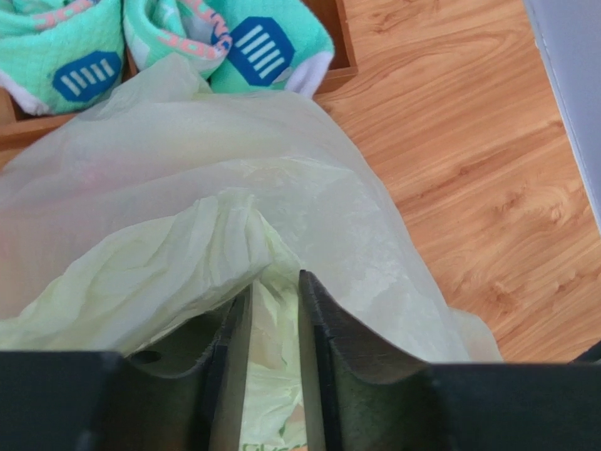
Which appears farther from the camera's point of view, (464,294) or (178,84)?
(464,294)

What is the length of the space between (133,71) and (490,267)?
1.283 ft

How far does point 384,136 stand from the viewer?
399mm

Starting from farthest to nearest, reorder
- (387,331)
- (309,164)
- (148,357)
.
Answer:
(309,164)
(387,331)
(148,357)

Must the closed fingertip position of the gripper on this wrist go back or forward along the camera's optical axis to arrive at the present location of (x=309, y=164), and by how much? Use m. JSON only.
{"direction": "forward", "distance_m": 0.052}

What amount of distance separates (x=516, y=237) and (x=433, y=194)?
0.116 meters

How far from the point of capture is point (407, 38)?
40.6 centimetres

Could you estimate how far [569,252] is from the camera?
47.8cm

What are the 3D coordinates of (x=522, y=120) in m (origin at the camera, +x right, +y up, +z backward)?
(0.240, 0.114, -0.453)

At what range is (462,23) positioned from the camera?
0.426 metres

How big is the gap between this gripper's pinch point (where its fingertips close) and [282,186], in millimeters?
60

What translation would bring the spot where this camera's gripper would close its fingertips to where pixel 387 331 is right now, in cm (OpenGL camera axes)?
(4.7, -2.6, -3.1)

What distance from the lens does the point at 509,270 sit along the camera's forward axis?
0.451m

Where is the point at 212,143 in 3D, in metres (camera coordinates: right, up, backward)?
(-0.048, 0.045, -0.221)

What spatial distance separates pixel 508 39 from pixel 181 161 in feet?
1.313

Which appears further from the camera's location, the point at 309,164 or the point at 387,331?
the point at 309,164

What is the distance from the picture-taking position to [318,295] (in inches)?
4.70

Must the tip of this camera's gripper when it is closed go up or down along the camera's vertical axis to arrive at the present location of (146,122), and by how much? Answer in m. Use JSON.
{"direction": "up", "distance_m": 0.080}

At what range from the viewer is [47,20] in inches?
8.94

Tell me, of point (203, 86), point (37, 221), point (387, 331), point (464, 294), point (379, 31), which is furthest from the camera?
point (464, 294)

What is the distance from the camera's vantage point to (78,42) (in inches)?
9.44

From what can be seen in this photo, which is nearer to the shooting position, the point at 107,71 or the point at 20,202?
the point at 20,202

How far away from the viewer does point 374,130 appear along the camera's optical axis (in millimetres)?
396

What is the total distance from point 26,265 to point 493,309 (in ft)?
1.419

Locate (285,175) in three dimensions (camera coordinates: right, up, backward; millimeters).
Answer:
(-8, 24, -197)

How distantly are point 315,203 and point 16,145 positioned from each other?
24.4cm

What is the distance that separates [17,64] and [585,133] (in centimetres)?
55.6
